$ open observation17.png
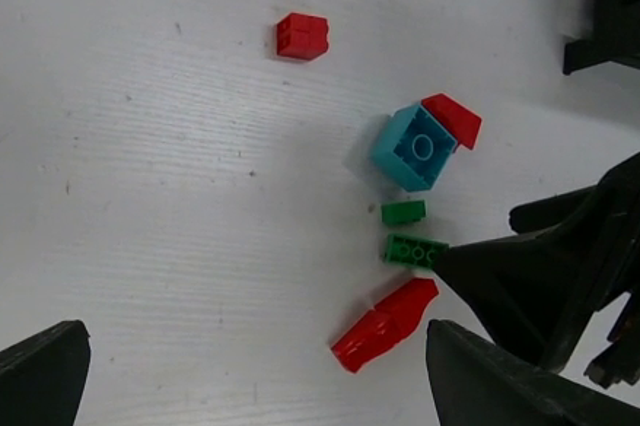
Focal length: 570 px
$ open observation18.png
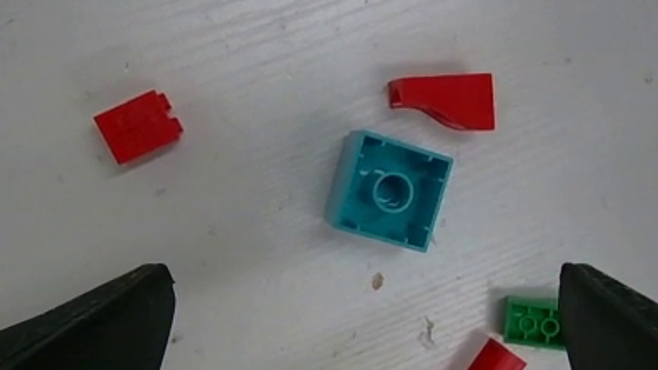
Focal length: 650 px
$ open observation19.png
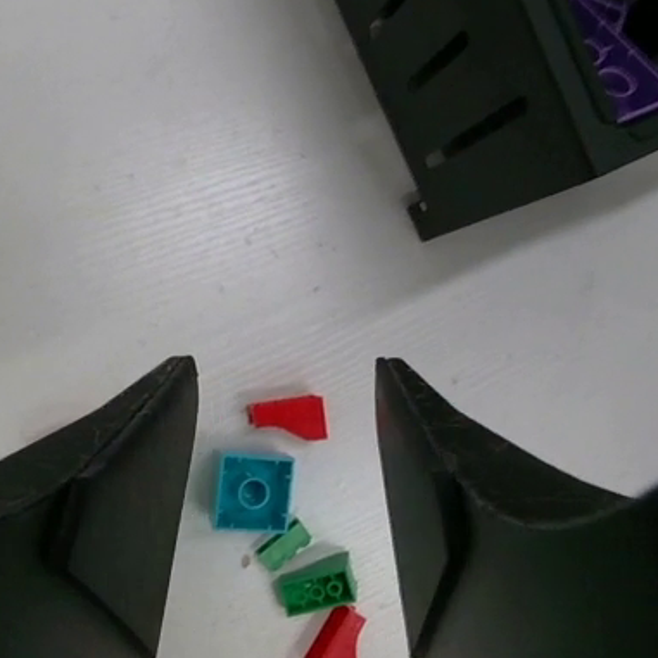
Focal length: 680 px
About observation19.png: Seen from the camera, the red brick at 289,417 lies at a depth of 29.7 cm.
